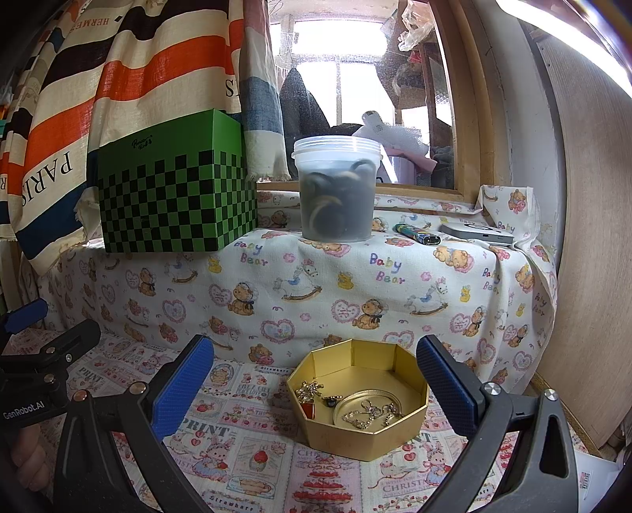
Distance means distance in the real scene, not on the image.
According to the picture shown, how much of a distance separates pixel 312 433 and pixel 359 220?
0.192m

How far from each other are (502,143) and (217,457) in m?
0.525

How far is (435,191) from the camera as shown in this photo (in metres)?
0.343

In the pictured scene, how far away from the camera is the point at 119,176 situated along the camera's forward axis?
181 mm

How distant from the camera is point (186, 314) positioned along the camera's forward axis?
250 mm

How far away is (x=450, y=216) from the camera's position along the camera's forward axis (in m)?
0.307

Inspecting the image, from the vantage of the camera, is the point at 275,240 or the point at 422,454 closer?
the point at 422,454

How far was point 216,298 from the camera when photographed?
9.41 inches

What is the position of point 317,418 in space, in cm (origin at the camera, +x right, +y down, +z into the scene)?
(0.1, 13.4, 18.2)

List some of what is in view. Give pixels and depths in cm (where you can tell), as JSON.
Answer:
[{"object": "gold octagonal box", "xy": [362, 430]}, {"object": "lighter", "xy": [417, 234], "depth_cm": 24.3}, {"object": "plastic tub", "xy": [336, 190], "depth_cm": 21.8}, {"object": "printed cloth", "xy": [245, 442], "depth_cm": 15.3}, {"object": "green checkered box", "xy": [174, 197], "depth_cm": 18.8}]

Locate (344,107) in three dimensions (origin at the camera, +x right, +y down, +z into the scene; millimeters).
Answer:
(58, -329, 422)

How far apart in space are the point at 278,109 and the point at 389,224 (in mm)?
202

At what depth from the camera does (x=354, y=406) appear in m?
0.194

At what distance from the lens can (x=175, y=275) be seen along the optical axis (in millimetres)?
236

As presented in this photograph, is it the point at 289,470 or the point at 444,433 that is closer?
the point at 289,470

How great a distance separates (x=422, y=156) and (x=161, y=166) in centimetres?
39.9

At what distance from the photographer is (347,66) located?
1.280ft

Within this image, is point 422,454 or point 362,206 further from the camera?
point 362,206
